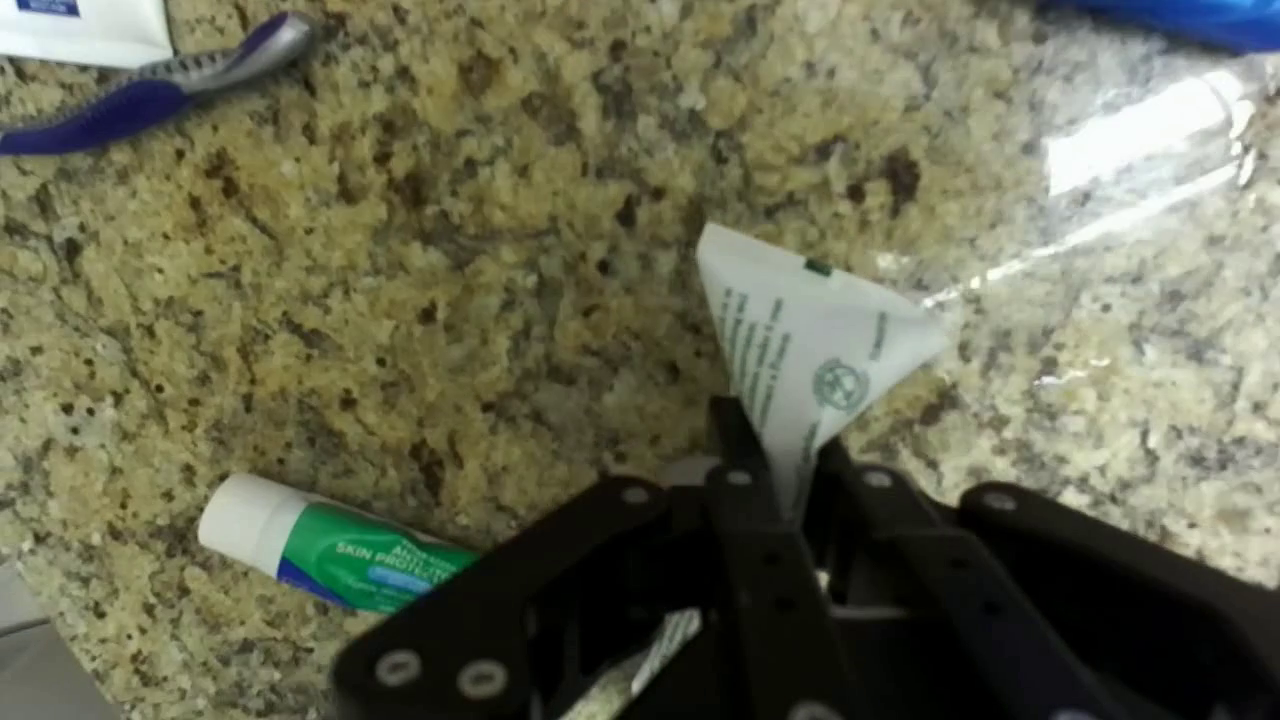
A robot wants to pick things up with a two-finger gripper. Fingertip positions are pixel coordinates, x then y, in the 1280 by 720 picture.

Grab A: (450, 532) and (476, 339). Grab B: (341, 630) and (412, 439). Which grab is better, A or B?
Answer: B

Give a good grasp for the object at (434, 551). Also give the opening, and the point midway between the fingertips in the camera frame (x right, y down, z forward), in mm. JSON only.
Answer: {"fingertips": [[295, 415], [369, 632]], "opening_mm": 72, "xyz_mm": [-91, 49, 218]}

